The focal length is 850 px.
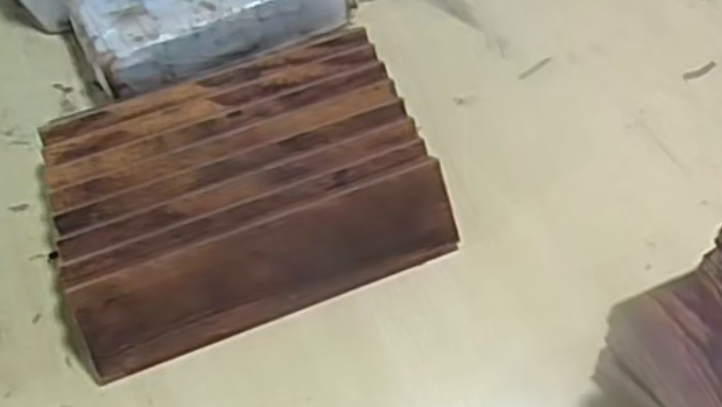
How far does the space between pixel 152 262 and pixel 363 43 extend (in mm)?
231

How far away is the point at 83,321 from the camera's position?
525 mm

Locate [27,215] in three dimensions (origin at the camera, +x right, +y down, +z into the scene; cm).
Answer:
(-23.9, 0.8, 61.3)

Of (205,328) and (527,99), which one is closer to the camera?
(205,328)

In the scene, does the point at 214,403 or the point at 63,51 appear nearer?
the point at 214,403

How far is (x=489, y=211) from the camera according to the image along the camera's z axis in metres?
0.60

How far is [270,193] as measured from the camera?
1.844 feet

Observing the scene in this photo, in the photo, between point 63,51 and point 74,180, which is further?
point 63,51

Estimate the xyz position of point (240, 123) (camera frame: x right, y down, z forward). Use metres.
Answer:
(-0.083, -0.055, 0.591)

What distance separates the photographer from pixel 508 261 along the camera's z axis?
58.1 centimetres

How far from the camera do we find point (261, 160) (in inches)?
22.62

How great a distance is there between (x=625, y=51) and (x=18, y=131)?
1.609 ft

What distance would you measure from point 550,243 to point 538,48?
0.634ft

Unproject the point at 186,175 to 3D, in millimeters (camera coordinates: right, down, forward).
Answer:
(-115, -18, 561)

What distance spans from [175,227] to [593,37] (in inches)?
15.15

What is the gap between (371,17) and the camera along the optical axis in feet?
2.37

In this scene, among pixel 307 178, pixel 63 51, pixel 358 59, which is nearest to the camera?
pixel 307 178

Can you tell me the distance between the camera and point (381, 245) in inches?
22.55

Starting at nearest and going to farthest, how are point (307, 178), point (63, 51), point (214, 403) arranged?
point (214, 403)
point (307, 178)
point (63, 51)

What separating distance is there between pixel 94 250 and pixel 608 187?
1.165ft

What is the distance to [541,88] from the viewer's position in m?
0.68

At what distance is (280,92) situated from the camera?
0.61m

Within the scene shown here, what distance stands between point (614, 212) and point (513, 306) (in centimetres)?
10.6
